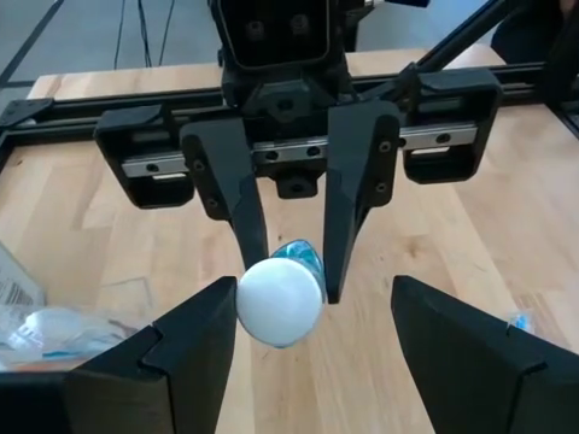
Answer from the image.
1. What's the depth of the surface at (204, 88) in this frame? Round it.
Looks like 0.55 m.
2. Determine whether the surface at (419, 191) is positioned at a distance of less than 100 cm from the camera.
yep
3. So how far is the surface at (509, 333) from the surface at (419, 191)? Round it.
My estimate is 0.38 m.
